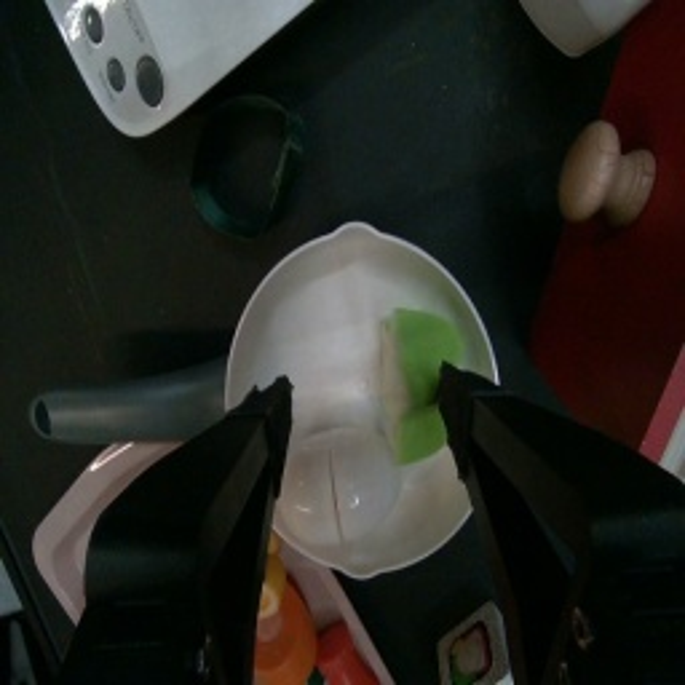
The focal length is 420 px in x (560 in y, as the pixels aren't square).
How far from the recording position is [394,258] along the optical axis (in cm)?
17.3

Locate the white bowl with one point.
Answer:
(362, 397)

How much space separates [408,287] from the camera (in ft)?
0.58

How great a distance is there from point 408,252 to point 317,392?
62 mm

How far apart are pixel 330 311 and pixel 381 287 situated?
2.3 centimetres

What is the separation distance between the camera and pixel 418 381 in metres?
0.17

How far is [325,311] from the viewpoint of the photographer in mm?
183

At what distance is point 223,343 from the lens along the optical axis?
21.4 cm

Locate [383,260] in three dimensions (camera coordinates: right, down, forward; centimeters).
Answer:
(1.6, -2.5, 17.6)

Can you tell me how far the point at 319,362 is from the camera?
18.9 cm

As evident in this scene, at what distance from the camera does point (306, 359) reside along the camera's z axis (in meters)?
0.19

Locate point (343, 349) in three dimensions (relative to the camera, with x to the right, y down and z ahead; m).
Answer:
(0.000, 0.003, 0.187)

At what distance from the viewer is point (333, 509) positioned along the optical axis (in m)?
0.20

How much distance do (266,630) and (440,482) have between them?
0.357 ft
